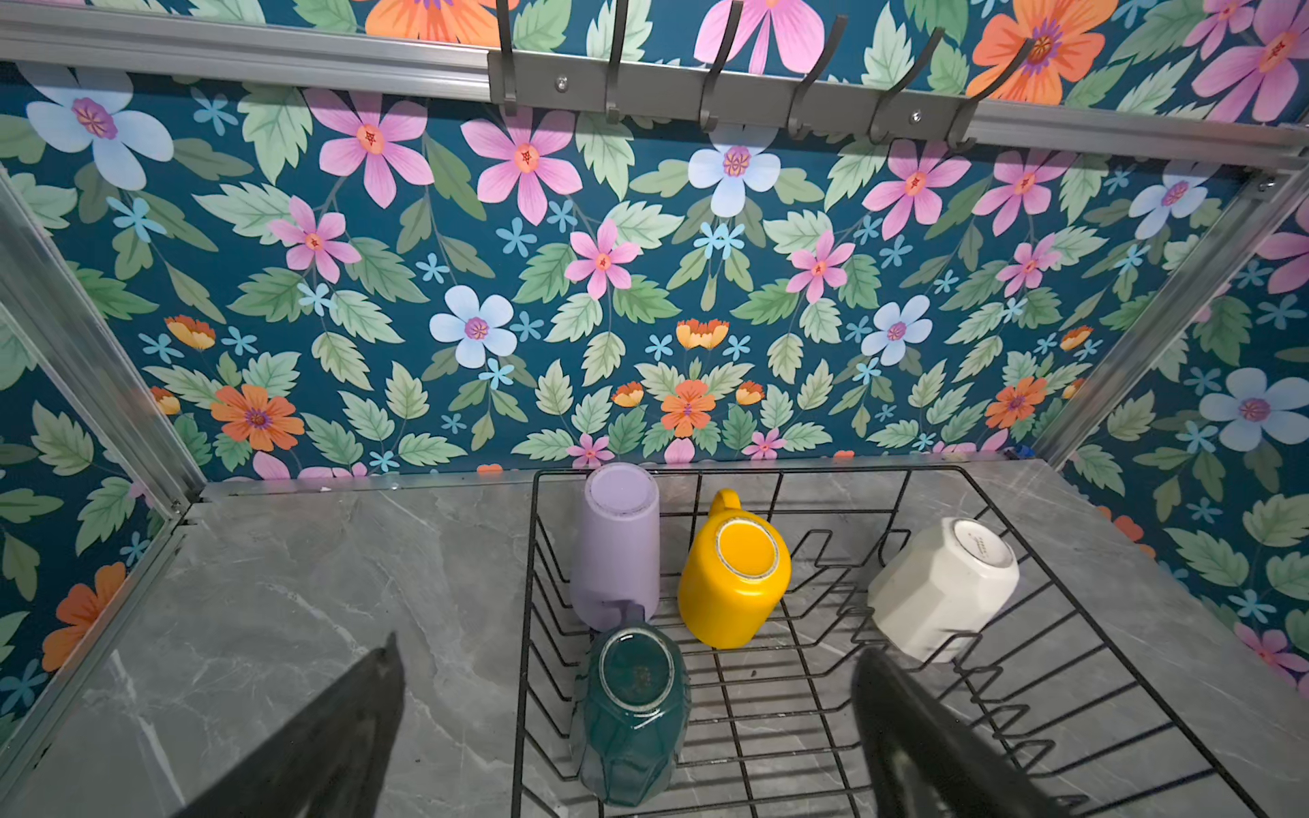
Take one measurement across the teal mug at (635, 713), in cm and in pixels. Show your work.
Physical span ≈ 6.5 cm
Edges: (581, 712), (688, 714)
Apparent span = √((688 - 581)² + (714 - 712)²) = 107 px
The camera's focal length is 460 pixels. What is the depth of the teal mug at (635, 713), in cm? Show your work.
Distance from the camera = focal length · physical span / apparent span = 460 · 6.5 / 107 = 27.9 cm
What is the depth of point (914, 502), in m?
0.60
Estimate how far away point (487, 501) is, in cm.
54.1
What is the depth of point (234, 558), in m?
0.46
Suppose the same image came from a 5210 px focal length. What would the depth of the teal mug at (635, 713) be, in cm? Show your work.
Distance from the camera = focal length · physical span / apparent span = 5210 · 6.5 / 107 = 316.5 cm
